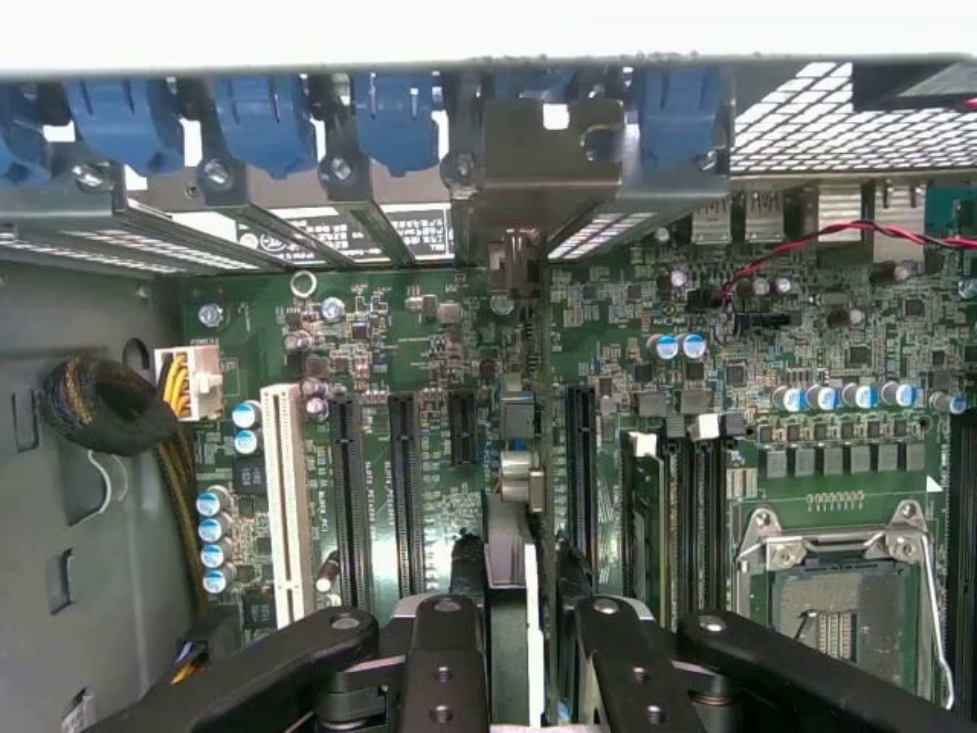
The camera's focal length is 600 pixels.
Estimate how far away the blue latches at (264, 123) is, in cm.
8.3
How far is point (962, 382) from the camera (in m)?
0.219
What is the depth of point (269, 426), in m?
0.198
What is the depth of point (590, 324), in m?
0.212
